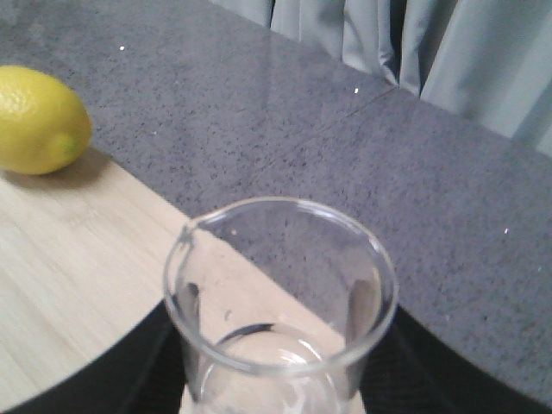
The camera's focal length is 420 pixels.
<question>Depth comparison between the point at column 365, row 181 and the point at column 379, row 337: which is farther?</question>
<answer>The point at column 365, row 181, by depth.</answer>
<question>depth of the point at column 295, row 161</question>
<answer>Its depth is about 35.7 cm.</answer>
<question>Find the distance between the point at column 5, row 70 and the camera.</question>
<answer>Its depth is about 25.6 cm.</answer>
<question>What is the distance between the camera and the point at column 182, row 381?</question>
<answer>I'd estimate 9.9 cm.</answer>
